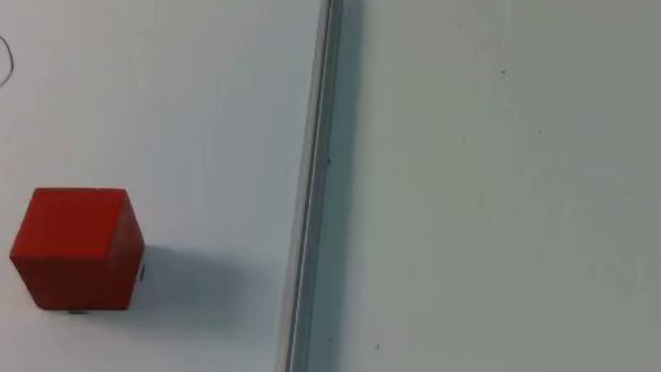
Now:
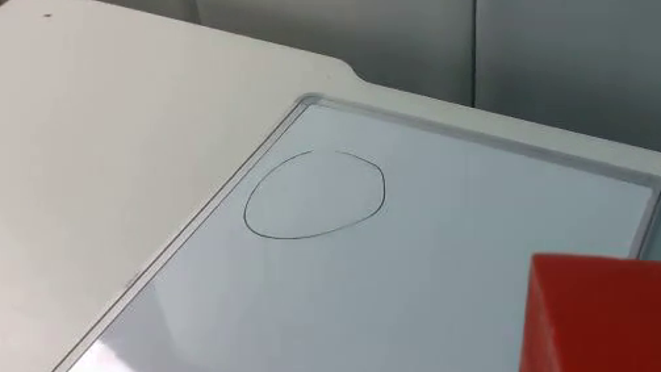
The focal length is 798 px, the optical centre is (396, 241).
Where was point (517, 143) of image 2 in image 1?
out of view
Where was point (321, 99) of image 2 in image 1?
out of view
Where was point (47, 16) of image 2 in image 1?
out of view
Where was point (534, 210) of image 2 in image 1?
[199, 37]
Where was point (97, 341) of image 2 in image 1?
out of view
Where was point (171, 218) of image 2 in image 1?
out of view
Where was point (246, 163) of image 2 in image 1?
out of view
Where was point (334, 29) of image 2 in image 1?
out of view
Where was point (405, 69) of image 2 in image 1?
out of view
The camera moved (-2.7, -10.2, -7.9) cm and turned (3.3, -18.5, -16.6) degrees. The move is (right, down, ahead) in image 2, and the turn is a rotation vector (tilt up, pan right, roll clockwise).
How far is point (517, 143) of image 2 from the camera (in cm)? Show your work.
Match in image 1: out of view, so can't triangulate
Depth by eye ≈ 79.3 cm
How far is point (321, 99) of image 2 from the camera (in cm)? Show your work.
Match in image 1: out of view, so can't triangulate
Depth by eye ≈ 86.2 cm
